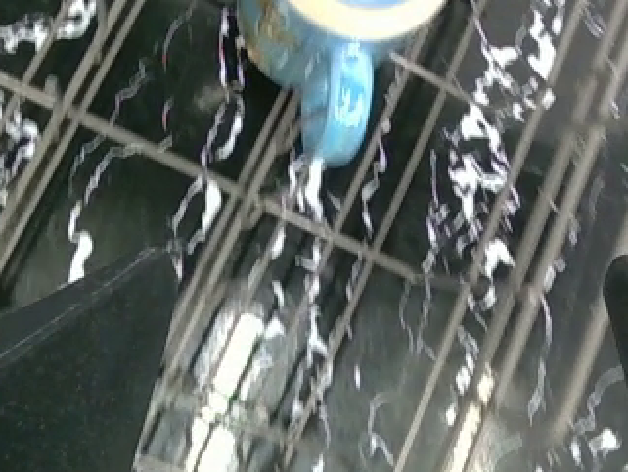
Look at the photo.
Measured from the camera, the closer of the spot at pixel (106, 337) and the spot at pixel (38, 104) is the spot at pixel (106, 337).
The image puts the spot at pixel (448, 281) at a depth of 47.6 centimeters.
The estimated depth of the spot at pixel (552, 206) from the camera is 49.5 centimeters.
Between the spot at pixel (448, 281) and the spot at pixel (151, 75), the distance is 21.5 centimeters.
Looking through the camera, the spot at pixel (151, 75) is about 43.1 centimeters away.
The camera is separated from the spot at pixel (224, 98) by 44.1 centimeters.
